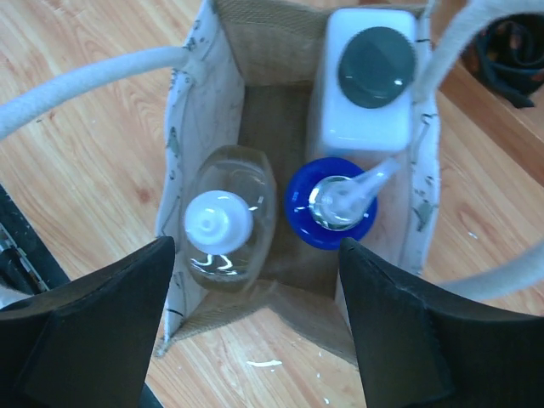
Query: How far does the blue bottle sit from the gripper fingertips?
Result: Approx. 0.041 meters.
